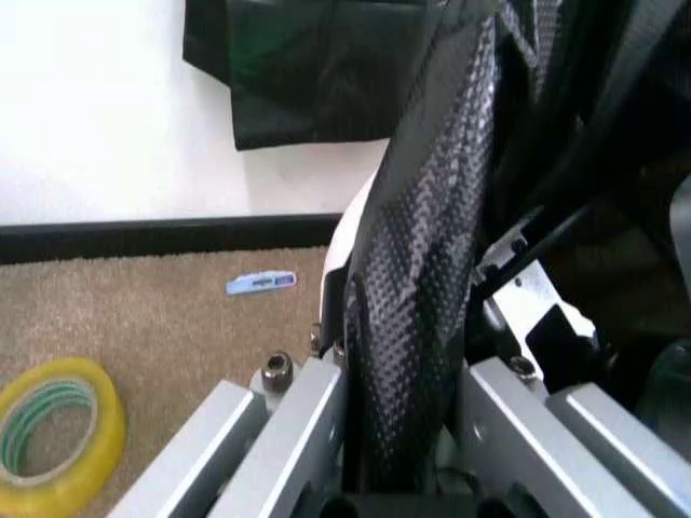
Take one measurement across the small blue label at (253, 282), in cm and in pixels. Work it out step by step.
Actual size: about 10.8 cm
Endpoints: (226, 285), (295, 278)
Apparent size = sqrt((295 - 226)^2 + (285 - 278)^2) = 69 px
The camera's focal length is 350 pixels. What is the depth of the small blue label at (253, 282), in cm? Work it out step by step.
Distance = focal length * actual size / apparent size = 350 * 10.8 / 69 = 54.8 cm
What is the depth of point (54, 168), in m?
0.43
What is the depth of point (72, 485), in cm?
34.2
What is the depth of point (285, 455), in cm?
6.4
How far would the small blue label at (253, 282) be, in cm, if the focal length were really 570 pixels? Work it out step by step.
Distance = focal length * actual size / apparent size = 570 * 10.8 / 69 = 89.2 cm
